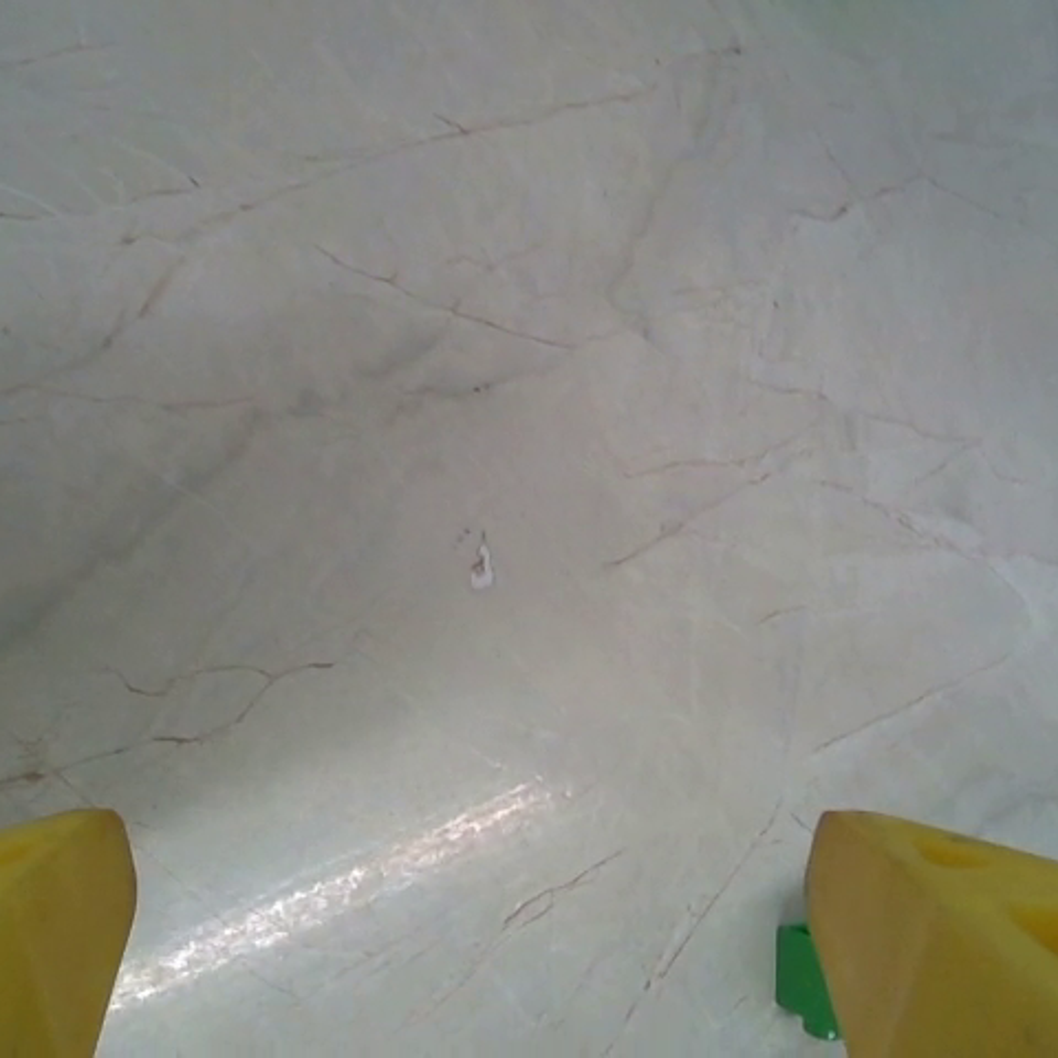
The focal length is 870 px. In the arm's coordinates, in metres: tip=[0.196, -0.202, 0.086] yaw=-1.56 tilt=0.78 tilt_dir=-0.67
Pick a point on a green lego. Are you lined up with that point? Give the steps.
Green lego: pixel (801, 990)
Going straight down, the gripper lands at: (258, 777)
Error right in the image ≈ 0.134 m
Error up in the image ≈ -0.061 m
Image right, in the arm's axes = (cos(yaw), sin(yaw)) = (cos(-1.56), sin(-1.56)) = (0.011, -1.000)
Image up, in the arm's axes = (-sin(yaw), cos(yaw)) = (1.000, 0.011)
Move = error right × image right + error up × image up = 0.134 × (0.011, -1.000) + (-0.061) × (1.000, 0.011) = (-0.060, -0.135) m
Goal = tip + move = (0.196, -0.202) + (-0.060, -0.135) = (0.136, -0.337) m
Length of the move = √((-0.060)² + (-0.135)²) = 0.148 m
Lined up (within 0.02 m)? 0.148 ≥ 0.02, so no
